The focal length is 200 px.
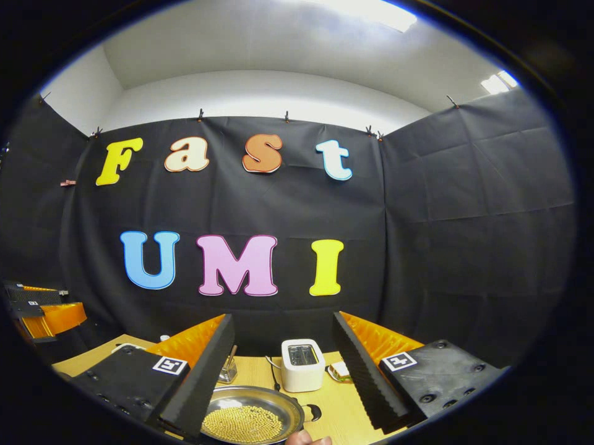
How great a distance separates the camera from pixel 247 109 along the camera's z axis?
1214 mm

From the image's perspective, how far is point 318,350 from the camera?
55.1 cm

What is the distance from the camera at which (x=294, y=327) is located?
863mm

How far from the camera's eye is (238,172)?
0.952 m

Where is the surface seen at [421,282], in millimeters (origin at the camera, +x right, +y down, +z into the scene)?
(631, 331, 821)

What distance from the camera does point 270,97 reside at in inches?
52.25

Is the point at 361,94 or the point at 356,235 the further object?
the point at 361,94

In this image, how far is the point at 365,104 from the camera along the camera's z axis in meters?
1.681

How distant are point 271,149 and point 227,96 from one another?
77.4 cm

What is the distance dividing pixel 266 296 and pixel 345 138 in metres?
1.156

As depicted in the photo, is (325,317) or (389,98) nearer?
(325,317)

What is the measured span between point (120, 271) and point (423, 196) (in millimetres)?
1628

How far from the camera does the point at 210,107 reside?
1110mm

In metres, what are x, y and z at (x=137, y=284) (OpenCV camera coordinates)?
(-0.783, 0.348, 0.703)

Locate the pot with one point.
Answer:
(249,420)

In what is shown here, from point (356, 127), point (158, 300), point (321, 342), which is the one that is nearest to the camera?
point (158, 300)

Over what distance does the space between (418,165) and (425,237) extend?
0.460m

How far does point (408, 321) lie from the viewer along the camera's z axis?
0.797m
